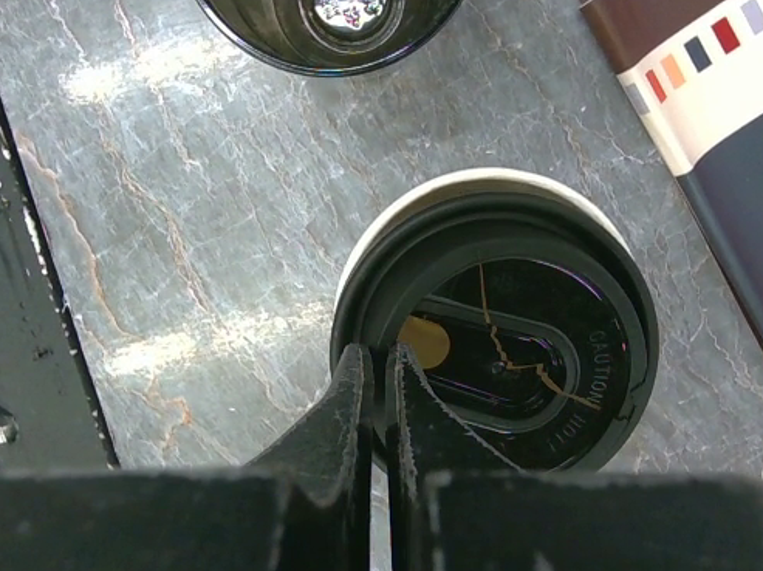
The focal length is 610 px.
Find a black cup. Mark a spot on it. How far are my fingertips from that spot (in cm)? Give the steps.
Where the fingertips would meet: at (382, 359), depth ≈ 14.9 cm
Black cup: at (514, 293), depth ≈ 15.9 cm
Forward = object depth - fingertip depth = 15.9 - 14.9 = 1.0 cm
Right of the fingertips ≈ 3.4 cm
Down from the fingertips ≈ -1.6 cm
Total distance = √(forward² + right² + down²) = √(1.0² + 3.4² + (-1.6)²) = 3.9 cm
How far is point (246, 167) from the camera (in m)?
0.273
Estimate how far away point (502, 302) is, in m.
0.160
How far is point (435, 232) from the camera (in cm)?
15.8
